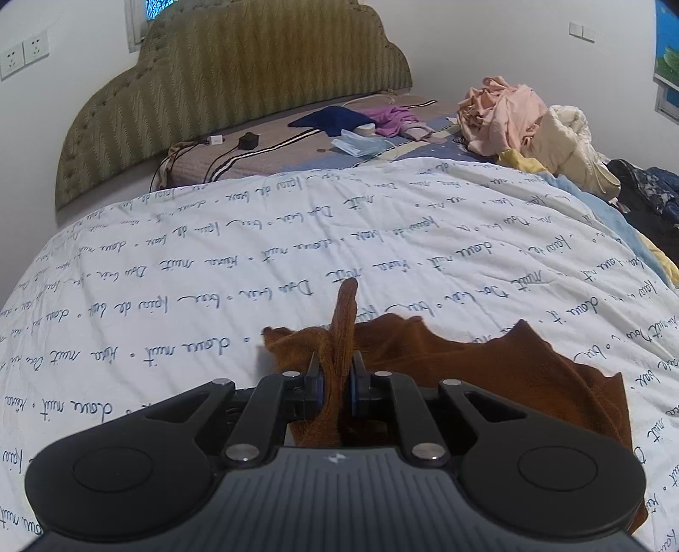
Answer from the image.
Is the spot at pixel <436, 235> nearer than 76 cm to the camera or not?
yes

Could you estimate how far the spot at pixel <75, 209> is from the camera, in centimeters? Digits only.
74.7

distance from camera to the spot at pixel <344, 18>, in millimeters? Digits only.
1187

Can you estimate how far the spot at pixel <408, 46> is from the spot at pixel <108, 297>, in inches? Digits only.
89.8

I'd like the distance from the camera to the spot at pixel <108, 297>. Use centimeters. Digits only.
31.8

